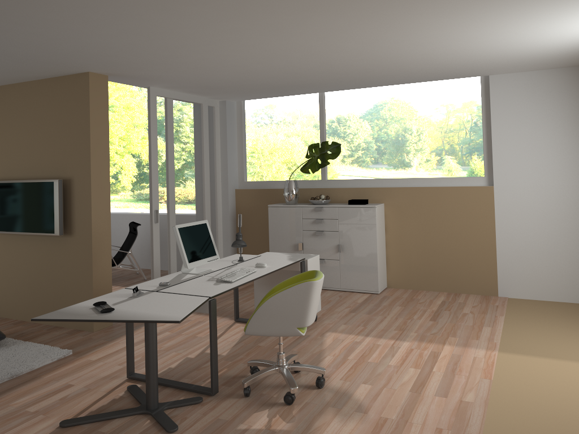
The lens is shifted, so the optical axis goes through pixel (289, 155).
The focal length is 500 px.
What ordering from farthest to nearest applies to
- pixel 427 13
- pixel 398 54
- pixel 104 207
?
pixel 104 207
pixel 398 54
pixel 427 13

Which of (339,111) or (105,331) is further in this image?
(339,111)

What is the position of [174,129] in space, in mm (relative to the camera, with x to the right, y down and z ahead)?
(-1486, -333, 6427)

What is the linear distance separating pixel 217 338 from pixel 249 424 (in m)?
1.65

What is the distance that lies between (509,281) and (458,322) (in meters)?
1.28

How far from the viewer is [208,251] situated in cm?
446

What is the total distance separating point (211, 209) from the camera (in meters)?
7.18

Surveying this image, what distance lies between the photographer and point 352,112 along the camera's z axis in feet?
22.4

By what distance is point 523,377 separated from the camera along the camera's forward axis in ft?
11.9

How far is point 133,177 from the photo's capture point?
14.7 metres

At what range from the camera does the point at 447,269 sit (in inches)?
241

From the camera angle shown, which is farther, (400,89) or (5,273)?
(400,89)

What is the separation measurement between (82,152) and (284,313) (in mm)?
2877

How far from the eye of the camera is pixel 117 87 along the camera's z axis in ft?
48.0

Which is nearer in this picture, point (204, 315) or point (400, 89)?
point (204, 315)

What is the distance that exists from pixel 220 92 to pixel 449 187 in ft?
10.4

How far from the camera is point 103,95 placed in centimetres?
522

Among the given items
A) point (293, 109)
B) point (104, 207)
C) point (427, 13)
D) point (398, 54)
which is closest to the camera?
point (427, 13)

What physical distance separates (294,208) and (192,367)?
2952 millimetres

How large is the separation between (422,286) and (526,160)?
6.49ft

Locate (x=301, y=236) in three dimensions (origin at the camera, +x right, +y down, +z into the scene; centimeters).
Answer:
(15, 107, 660)

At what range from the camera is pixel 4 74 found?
5066 mm

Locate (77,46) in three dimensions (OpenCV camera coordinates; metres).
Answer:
(-1.73, -0.89, 4.05)
